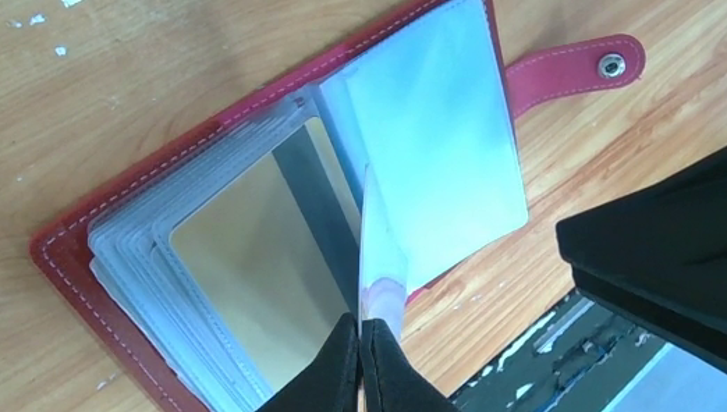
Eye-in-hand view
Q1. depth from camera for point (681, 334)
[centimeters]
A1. 15.4 centimeters

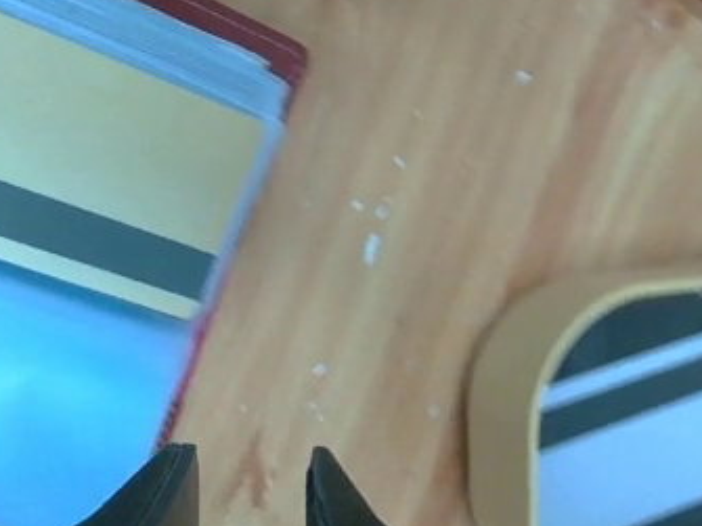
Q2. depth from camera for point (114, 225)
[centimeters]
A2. 22.0 centimeters

